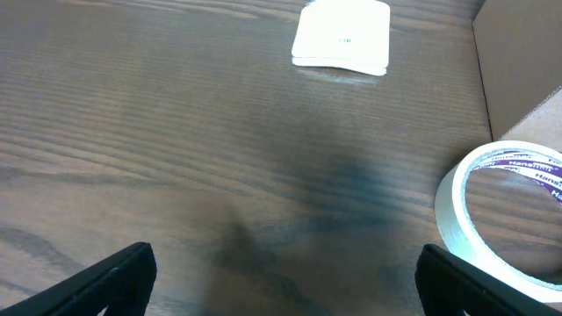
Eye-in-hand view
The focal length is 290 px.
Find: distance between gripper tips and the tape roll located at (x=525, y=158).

About 17.8 centimeters straight-line.

